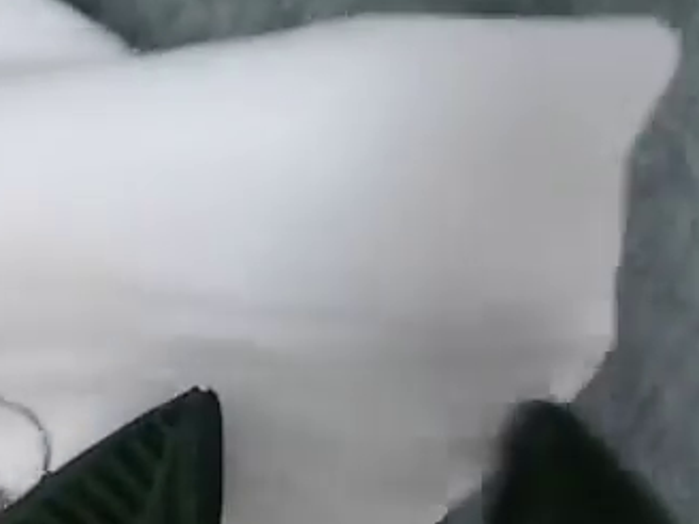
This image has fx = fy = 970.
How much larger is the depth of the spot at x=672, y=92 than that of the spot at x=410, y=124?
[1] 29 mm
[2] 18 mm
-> 1
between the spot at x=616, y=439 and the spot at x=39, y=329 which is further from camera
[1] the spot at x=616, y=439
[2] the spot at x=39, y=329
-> 1
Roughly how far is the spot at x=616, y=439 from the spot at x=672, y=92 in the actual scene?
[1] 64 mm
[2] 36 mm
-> 1
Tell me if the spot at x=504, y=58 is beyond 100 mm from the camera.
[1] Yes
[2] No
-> 1
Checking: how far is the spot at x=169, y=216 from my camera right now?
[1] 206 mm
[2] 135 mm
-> 2
